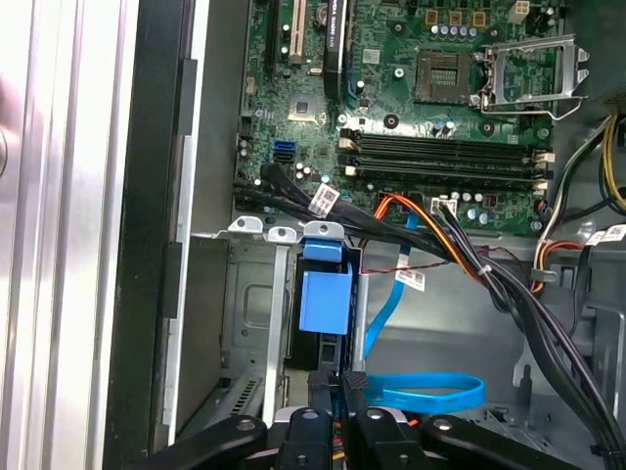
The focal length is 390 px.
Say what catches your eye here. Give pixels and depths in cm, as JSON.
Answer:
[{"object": "disk", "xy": [323, 298], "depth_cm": 16.7}, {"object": "metal drive cage", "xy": [249, 304], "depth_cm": 32.6}]

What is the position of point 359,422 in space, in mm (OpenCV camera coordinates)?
(14, 52, 111)

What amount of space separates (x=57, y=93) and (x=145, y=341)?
0.981 feet

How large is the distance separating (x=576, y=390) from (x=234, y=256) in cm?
24.7

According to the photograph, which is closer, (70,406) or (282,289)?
(282,289)

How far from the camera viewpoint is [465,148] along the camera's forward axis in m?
0.297

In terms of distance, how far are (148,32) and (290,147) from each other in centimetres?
15.7

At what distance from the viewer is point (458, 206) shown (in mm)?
300

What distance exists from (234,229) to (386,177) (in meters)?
0.160

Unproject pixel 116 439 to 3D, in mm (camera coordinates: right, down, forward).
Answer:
(-78, 80, 155)

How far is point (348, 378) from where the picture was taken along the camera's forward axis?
15.1 centimetres

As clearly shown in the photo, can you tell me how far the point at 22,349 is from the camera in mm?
340

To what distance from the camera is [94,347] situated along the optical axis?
33.7 centimetres

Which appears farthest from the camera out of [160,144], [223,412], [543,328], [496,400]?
[496,400]

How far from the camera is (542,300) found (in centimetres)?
27.2

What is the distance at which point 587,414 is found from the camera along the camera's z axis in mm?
192

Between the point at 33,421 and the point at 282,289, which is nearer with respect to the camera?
the point at 282,289

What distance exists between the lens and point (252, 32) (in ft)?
1.024
